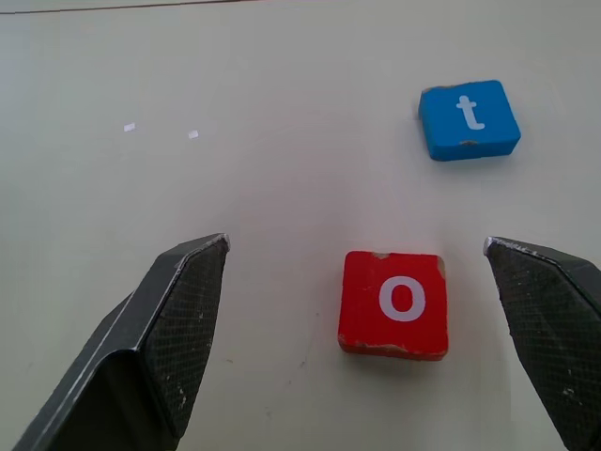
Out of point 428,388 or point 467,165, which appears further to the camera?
point 467,165

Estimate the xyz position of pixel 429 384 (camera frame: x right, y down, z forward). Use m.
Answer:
(0.039, 0.046, 0.106)

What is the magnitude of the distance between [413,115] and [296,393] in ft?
0.390

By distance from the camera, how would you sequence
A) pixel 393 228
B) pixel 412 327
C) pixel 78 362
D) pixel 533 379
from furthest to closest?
1. pixel 393 228
2. pixel 412 327
3. pixel 533 379
4. pixel 78 362

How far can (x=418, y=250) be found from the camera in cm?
12.7

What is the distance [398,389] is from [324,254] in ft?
0.160

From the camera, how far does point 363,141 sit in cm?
15.4

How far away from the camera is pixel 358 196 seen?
0.465 feet

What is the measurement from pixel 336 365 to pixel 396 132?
0.313ft

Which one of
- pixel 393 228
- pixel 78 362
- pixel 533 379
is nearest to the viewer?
pixel 78 362

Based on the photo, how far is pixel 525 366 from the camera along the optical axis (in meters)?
0.082

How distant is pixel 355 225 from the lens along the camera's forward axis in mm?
136

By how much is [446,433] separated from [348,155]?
0.102m

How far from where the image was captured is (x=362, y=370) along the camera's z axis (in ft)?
0.367

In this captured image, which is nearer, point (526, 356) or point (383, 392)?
point (526, 356)

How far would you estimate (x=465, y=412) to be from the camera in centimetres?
9.9

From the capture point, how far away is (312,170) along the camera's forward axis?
15.1 centimetres

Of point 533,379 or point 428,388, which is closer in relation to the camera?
point 533,379

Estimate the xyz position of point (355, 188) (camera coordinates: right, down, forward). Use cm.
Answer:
(2.3, -1.4, 14.4)

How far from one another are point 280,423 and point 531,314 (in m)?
0.071

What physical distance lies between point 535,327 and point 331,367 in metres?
0.058

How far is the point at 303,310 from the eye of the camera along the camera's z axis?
4.80 inches

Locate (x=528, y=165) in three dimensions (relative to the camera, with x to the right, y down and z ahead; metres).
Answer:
(0.087, -0.022, 0.137)
